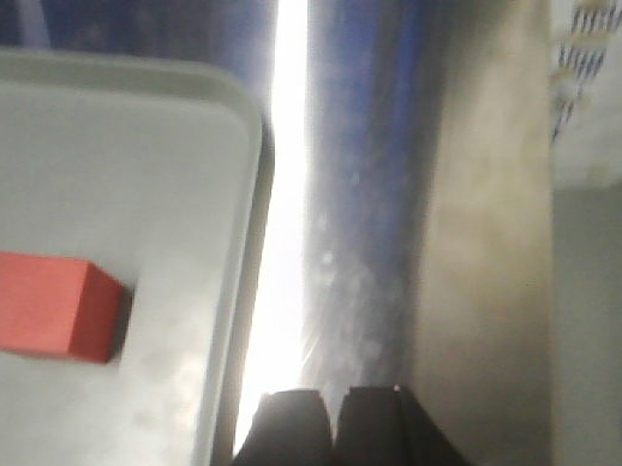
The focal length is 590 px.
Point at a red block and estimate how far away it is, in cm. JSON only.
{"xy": [47, 305], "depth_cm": 20.5}
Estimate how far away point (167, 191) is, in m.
0.26
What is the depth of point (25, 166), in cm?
26.2
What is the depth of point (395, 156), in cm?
26.2
